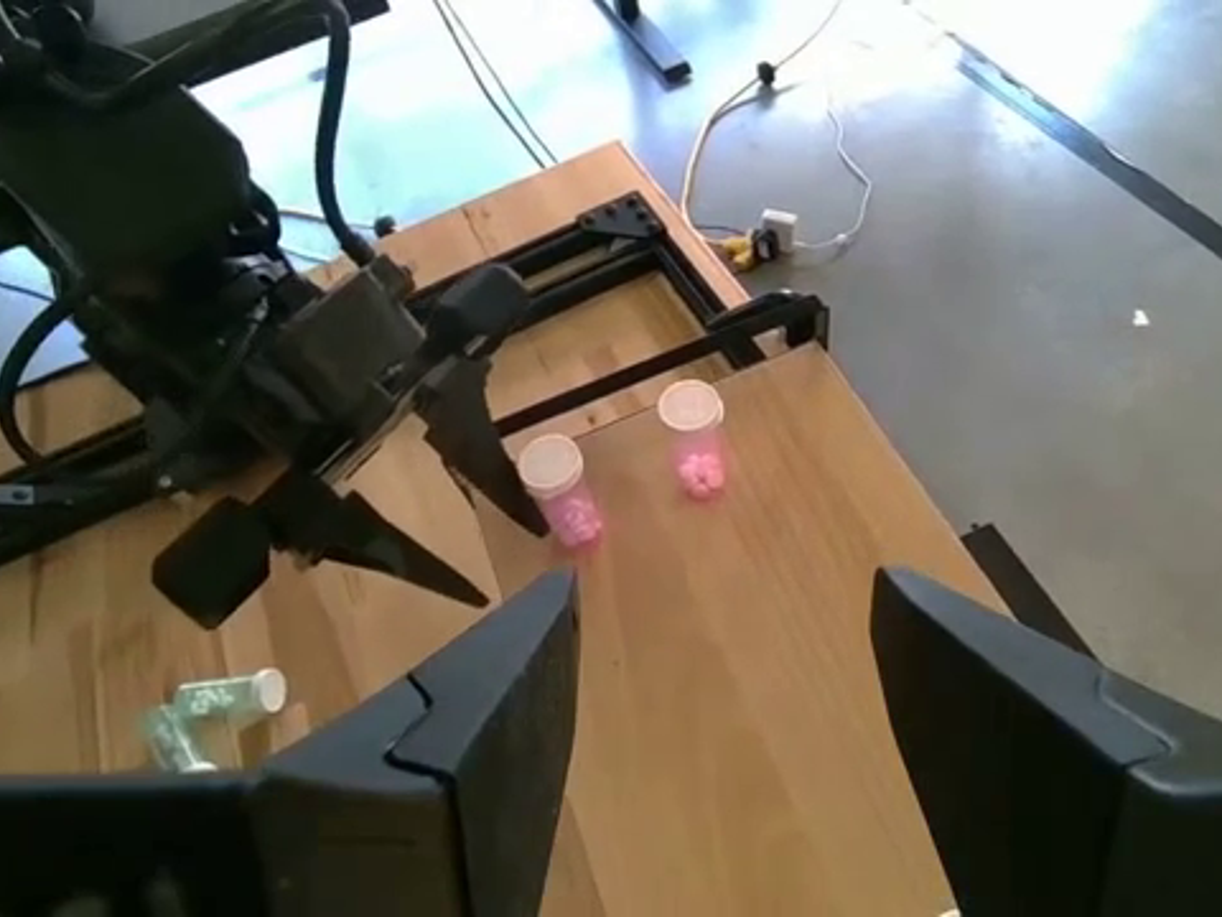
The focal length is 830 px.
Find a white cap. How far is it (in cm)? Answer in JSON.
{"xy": [551, 457], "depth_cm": 34.6}
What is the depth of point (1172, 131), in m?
1.95
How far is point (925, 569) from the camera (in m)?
0.35
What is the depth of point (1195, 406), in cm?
153.0
